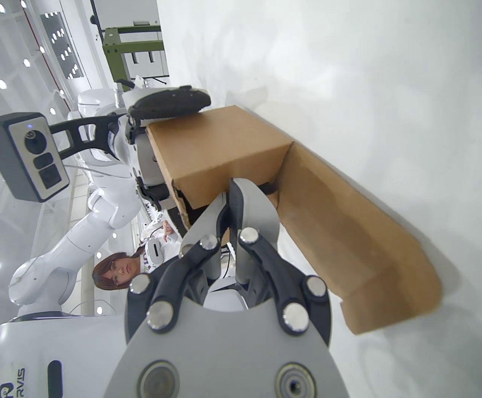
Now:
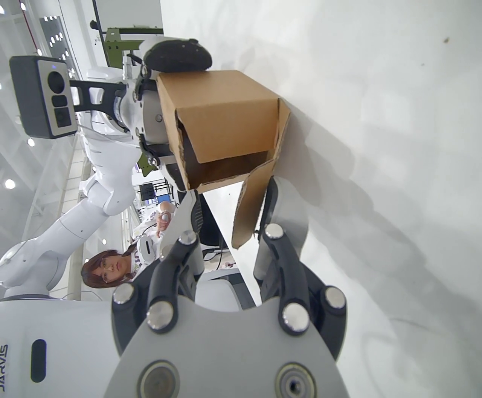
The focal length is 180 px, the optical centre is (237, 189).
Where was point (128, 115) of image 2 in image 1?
[124, 155]
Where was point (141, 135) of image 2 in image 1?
[139, 178]
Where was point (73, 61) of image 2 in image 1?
[76, 58]
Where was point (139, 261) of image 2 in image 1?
[148, 263]
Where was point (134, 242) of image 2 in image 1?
[143, 244]
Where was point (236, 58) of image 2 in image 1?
[242, 91]
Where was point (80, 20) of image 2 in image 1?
[81, 15]
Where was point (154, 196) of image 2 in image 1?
hidden
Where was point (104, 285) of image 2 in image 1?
[115, 287]
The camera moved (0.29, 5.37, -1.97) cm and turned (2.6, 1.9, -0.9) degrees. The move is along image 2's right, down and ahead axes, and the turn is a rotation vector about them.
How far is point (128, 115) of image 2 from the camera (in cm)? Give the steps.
In image 1: (124, 155)
Lens distortion: small
Without the rotation = (124, 155) rotated by (-2.6, -1.9, 0.9) degrees = (117, 161)
Shift in y = 161 − 115 = 46 px
Pixels from centre = 161 − 189 = -28 px
Depth = (focal length × move down − pixels from centre × move ahead) / shift = (180 × 5.37 − (-28) × (-1.97)) / 46 = (966.6 − 55.16) / 46 = 911.44 / 46 = 19.8 cm
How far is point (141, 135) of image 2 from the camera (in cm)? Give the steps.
In image 1: (139, 178)
Lens distortion: small
Without the rotation = (139, 178) rotated by (-2.6, -1.9, 0.9) degrees = (131, 184)
Shift in y = 184 − 135 = 49 px
Pixels from centre = 184 − 189 = -5 px
Depth = (focal length × move down − pixels from centre × move ahead) / shift = (180 × 5.37 − (-5) × (-1.97)) / 49 = (966.6 − 9.85) / 49 = 956.75 / 49 = 19.5 cm
